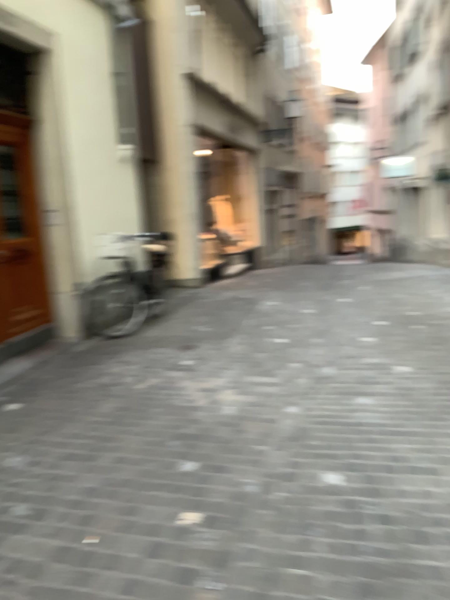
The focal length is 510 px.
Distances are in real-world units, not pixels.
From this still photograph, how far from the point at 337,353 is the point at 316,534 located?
254 cm

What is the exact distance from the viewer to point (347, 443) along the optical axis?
9.49ft

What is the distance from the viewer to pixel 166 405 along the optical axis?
3.56 m

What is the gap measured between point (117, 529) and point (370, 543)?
3.55 ft

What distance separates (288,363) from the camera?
4.39 m

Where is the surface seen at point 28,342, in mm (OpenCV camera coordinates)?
(-1946, 433, 4977)

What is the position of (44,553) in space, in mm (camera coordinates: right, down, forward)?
(-751, 1055, 2094)

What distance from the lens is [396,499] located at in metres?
2.33

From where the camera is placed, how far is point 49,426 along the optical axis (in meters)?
3.27

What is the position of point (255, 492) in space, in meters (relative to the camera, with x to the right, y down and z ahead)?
(0.14, 0.95, 2.47)

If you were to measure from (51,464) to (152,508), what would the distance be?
757 millimetres

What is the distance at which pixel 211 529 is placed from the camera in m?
2.21

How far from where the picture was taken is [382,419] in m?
3.16

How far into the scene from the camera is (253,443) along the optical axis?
297 centimetres

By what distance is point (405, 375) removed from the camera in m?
3.91

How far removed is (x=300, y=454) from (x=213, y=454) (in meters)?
0.48

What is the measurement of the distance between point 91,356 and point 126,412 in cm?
146
